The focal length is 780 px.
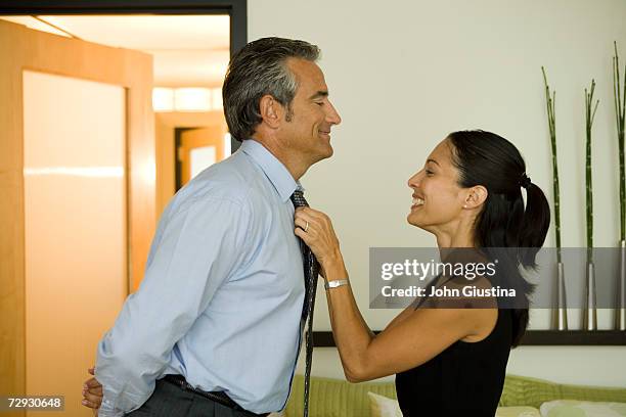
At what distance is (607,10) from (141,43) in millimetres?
2744

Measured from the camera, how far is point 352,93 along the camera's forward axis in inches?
125

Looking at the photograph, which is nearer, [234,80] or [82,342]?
[234,80]

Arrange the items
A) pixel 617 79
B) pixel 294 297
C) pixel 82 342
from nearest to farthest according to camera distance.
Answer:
pixel 294 297 → pixel 617 79 → pixel 82 342

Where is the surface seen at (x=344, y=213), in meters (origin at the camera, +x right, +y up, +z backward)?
(0.13, -0.02, -3.17)

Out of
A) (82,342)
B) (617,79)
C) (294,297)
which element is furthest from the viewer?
(82,342)

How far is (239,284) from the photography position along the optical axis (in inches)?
64.2

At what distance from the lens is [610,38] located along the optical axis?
10.5 feet

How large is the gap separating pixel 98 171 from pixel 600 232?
7.91 ft

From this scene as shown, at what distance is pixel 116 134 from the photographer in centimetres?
407

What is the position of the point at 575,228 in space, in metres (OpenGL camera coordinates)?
(1.06, -0.08, -3.18)

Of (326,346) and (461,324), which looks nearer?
(461,324)

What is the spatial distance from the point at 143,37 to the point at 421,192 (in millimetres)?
3029

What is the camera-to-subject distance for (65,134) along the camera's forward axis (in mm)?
3828

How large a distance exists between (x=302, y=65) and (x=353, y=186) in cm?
136

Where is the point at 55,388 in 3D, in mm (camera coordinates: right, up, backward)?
(-1188, -834, -3623)

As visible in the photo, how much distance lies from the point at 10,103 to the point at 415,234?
181 cm

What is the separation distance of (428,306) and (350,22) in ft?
5.31

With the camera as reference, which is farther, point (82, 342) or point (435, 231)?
point (82, 342)

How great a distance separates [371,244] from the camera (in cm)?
317

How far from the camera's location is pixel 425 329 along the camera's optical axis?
72.8 inches

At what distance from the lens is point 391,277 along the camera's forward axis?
3.34m

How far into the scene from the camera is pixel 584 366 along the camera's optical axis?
10.4 ft
